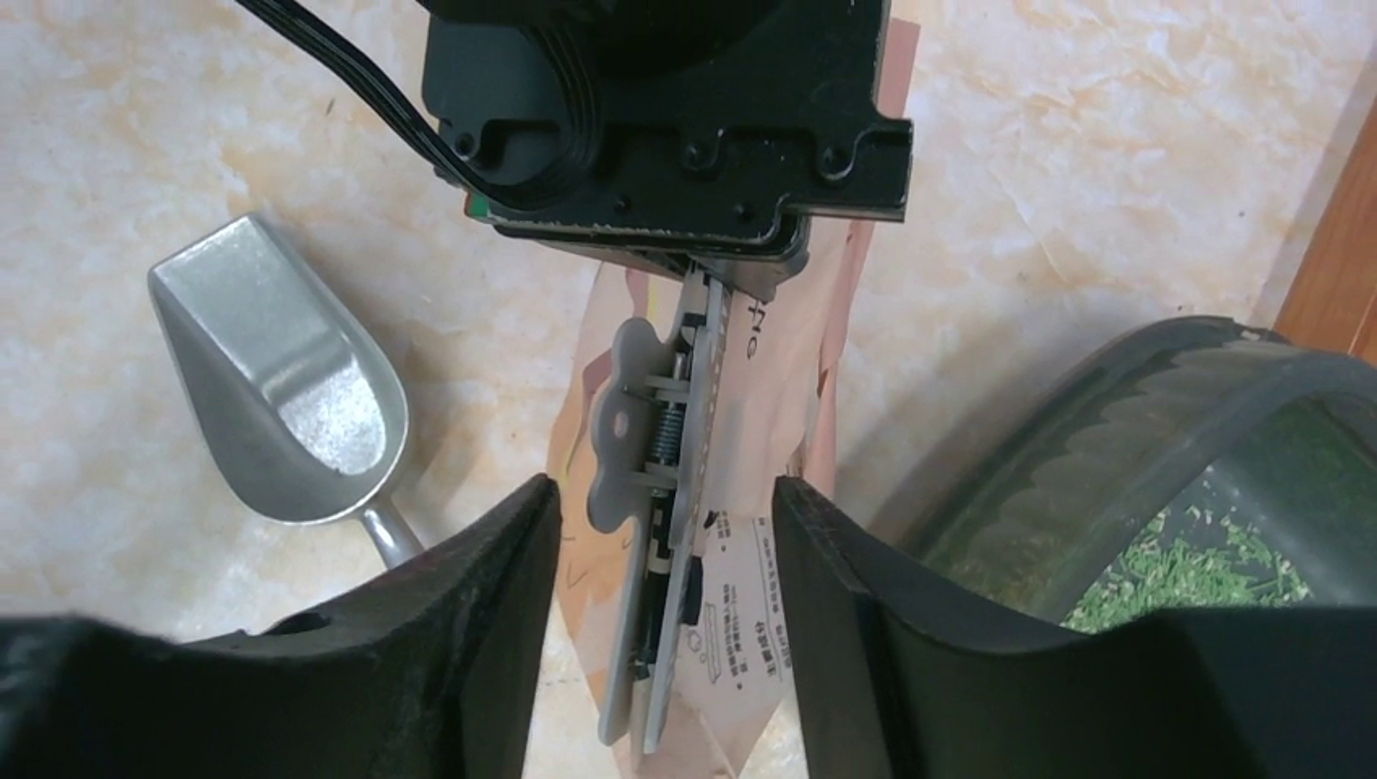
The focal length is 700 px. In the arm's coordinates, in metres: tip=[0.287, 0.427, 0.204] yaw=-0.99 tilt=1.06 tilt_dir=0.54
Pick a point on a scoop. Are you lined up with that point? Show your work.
Scoop: at (289, 377)
Spot straight below the gripper: (669, 491)
Gap right in the picture ≈ -0.164 m
Gap up in the picture ≈ 0.060 m
Picture right, in the arm's axes = (cos(yaw), sin(yaw)) = (cos(-0.99), sin(-0.99)) = (0.549, -0.836)
Picture up, in the arm's axes = (-sin(yaw), cos(yaw)) = (0.836, 0.549)
Move = gap right × picture right + gap up × picture up = -0.164 × (0.549, -0.836) + 0.060 × (0.836, 0.549) = (-0.040, 0.170) m
Target = tip + move = (0.287, 0.427) + (-0.040, 0.170) = (0.247, 0.597) m
Length of the move = √((-0.040)² + 0.170²) = 0.175 m
Lined up (within 0.02 m)? 0.175 ≥ 0.02, so no
